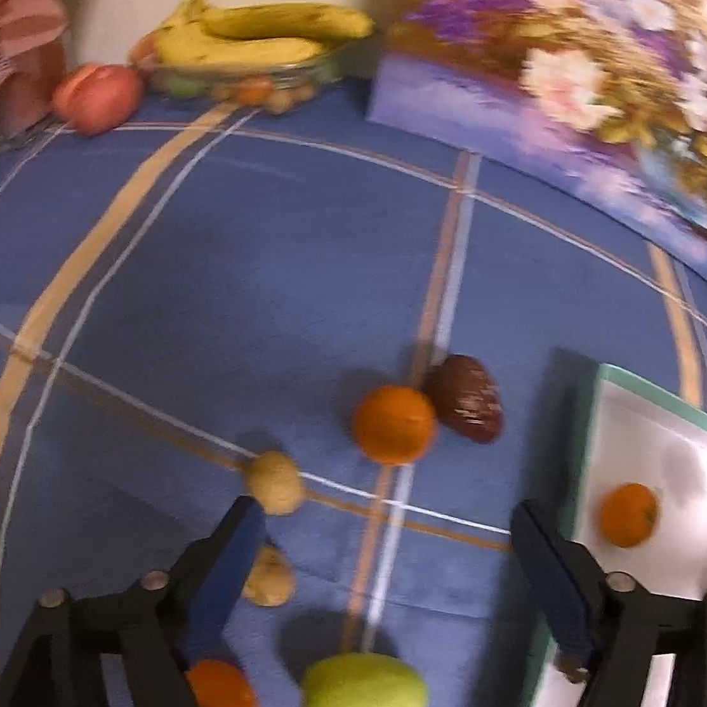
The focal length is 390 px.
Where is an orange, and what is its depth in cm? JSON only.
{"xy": [396, 419], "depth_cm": 16.1}
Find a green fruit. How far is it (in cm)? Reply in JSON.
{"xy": [353, 694], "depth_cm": 11.3}
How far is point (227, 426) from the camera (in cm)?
17.1
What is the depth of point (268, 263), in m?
0.205
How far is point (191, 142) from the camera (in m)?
0.236
